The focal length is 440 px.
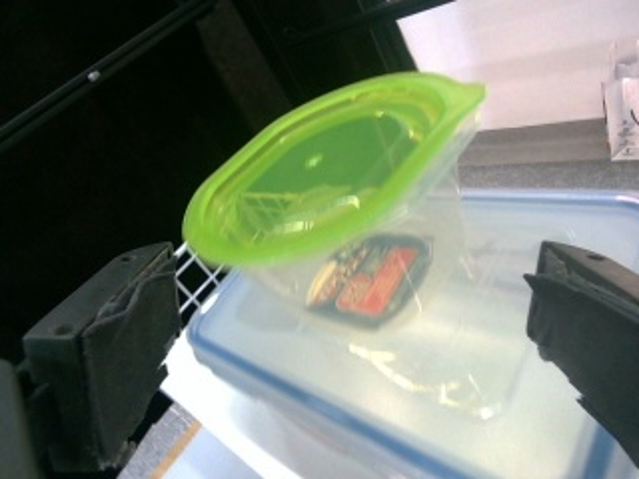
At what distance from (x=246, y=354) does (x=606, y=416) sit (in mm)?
145

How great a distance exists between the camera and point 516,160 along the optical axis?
165.8 cm

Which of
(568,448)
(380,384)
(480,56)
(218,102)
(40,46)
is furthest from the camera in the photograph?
(480,56)

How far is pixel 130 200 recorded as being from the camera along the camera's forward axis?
3.734ft

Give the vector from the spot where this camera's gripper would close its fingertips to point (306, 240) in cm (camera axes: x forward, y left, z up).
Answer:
(1.5, 1.2, 0.6)

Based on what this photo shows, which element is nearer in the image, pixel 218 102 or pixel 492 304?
pixel 492 304

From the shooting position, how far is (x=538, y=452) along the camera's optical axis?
0.372 feet

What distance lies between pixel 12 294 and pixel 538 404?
3.829 ft

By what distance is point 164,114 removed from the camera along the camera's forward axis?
117.7 centimetres

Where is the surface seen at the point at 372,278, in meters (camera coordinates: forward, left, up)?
(0.188, -0.023, -0.017)

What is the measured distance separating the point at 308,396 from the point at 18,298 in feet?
3.596

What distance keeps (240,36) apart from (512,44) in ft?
2.914

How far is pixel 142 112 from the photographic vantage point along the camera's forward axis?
1137 mm

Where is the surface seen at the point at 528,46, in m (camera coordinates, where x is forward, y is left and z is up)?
(1.410, -0.680, 0.629)

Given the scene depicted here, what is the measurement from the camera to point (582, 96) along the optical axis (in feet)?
4.760

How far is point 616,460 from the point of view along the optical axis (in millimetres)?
99

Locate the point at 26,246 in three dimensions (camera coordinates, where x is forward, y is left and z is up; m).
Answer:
(0.997, 0.679, -0.016)

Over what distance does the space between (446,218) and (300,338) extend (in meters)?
0.083

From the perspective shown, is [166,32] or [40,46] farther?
[166,32]

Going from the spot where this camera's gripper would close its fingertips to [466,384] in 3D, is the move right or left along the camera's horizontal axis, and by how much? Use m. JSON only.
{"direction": "right", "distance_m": 0.038}

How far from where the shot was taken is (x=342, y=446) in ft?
0.501

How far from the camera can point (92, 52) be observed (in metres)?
1.044

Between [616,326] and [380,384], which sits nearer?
[616,326]

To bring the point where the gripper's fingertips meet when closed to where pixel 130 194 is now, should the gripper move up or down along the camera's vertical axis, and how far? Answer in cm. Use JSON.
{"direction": "up", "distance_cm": 12.5}

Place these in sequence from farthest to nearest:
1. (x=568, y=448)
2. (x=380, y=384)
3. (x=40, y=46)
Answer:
(x=40, y=46) > (x=380, y=384) > (x=568, y=448)

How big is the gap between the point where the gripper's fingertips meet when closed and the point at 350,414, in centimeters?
6.4

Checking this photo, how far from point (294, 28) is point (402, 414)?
4.467ft
